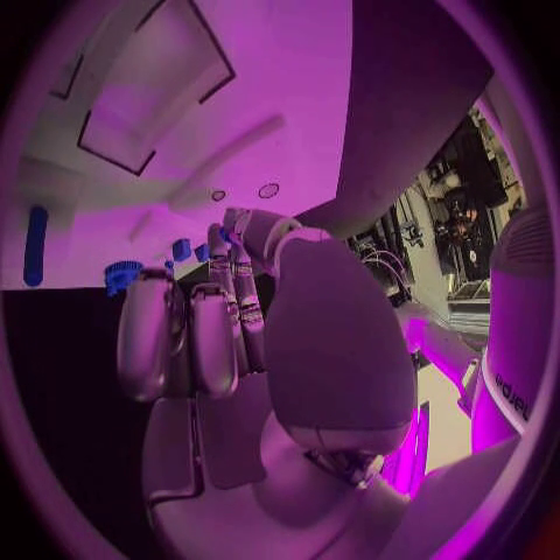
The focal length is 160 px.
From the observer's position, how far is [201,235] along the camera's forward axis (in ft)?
0.594

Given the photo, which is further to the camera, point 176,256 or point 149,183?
point 176,256

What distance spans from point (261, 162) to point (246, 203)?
0.048 m

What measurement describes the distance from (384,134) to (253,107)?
5.68 inches

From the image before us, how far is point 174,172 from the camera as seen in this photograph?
0.297 feet

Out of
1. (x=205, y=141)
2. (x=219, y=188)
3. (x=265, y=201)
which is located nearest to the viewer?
(x=205, y=141)

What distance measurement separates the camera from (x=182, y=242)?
0.166 meters

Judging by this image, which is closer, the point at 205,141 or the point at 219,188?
the point at 205,141

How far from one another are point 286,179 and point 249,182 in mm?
40

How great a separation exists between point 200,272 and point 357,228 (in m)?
0.477

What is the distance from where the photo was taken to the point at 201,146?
8.4cm

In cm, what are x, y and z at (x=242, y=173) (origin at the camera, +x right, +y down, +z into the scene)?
(-2.8, -7.0, 11.7)

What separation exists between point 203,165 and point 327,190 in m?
0.165

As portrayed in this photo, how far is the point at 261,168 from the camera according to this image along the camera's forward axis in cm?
12.1

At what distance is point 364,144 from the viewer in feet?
0.426

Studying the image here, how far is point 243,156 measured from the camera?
0.336 ft

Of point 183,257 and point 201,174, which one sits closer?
point 201,174

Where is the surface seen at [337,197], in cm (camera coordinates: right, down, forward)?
(10.0, -10.6, 23.4)

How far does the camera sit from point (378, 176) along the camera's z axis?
198mm

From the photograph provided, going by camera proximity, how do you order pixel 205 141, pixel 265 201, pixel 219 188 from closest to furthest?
pixel 205 141, pixel 219 188, pixel 265 201

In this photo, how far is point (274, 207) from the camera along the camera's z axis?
19.0 centimetres

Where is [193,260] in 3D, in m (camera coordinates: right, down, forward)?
(-0.147, -0.025, 0.253)

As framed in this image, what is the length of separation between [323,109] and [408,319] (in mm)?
488
